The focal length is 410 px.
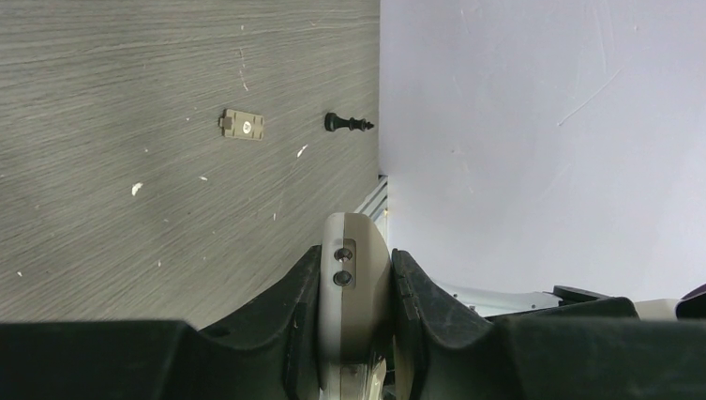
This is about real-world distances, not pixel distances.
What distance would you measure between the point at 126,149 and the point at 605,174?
695 millimetres

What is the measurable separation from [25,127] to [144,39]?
0.311 feet

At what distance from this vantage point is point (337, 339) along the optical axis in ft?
0.345

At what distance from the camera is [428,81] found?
0.702m

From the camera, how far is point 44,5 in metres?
0.214

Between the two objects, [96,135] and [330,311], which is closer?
[330,311]

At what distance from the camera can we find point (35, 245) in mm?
226

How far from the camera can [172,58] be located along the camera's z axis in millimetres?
295

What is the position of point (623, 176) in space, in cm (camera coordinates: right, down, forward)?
(45.0, -3.8, 65.5)

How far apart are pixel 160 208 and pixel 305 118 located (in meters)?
0.229

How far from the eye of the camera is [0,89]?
20.2 centimetres

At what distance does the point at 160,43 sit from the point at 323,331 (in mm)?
261

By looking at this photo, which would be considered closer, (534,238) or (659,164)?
(659,164)

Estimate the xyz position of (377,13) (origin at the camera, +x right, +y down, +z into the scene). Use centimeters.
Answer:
(4.0, -30.3, 65.9)

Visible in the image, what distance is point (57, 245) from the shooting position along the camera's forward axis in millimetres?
238

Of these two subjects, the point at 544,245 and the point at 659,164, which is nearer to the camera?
the point at 659,164

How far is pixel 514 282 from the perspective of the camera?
0.811 meters

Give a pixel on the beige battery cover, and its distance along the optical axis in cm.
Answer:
[242,124], 37.8 cm
